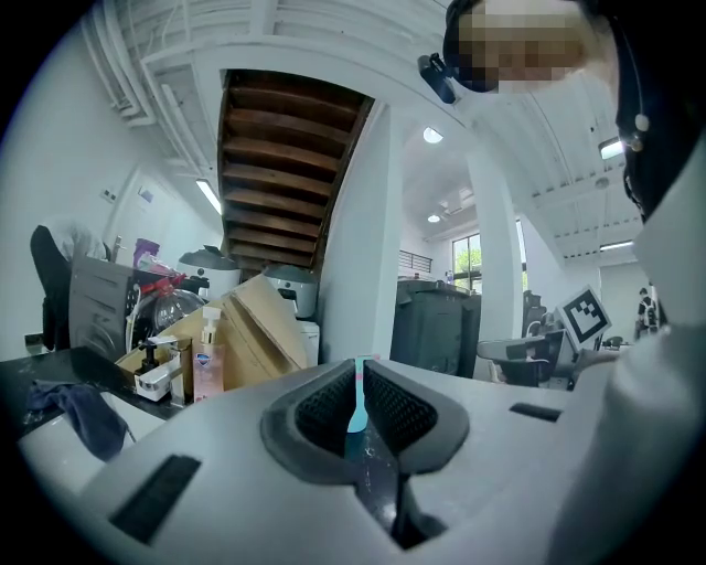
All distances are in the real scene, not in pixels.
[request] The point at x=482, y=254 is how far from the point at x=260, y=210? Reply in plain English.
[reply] I'd say 2.25 m.
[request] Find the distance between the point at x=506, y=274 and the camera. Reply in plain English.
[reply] It's roughly 0.86 m from the lens.
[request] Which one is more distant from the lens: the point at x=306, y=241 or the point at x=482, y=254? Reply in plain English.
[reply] Looks like the point at x=306, y=241.
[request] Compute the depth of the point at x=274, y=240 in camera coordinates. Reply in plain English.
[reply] The depth is 2.00 m.
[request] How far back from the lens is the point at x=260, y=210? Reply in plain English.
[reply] It's about 1.72 m away.
